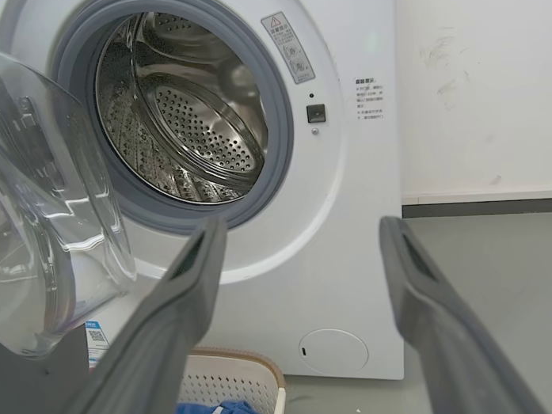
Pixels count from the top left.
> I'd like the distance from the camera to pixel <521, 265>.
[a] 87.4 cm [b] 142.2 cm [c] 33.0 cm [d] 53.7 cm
[a]
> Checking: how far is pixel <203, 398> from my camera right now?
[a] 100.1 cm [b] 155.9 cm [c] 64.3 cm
[c]
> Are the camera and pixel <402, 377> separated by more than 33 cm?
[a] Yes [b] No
[a]
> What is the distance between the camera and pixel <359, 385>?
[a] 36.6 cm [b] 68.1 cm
[b]
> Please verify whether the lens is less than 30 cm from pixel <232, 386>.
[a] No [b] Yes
[a]
